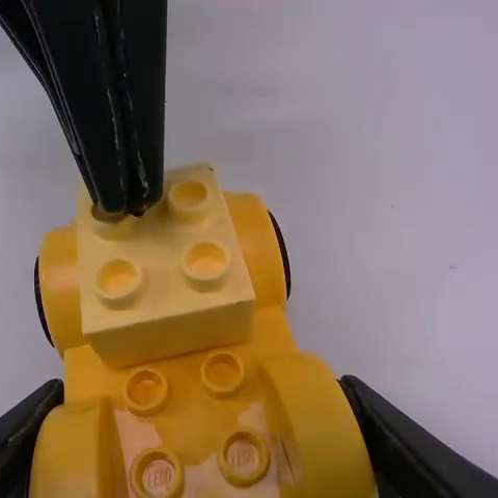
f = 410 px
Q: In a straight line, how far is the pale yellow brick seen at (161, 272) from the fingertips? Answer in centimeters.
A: 3.5 centimeters
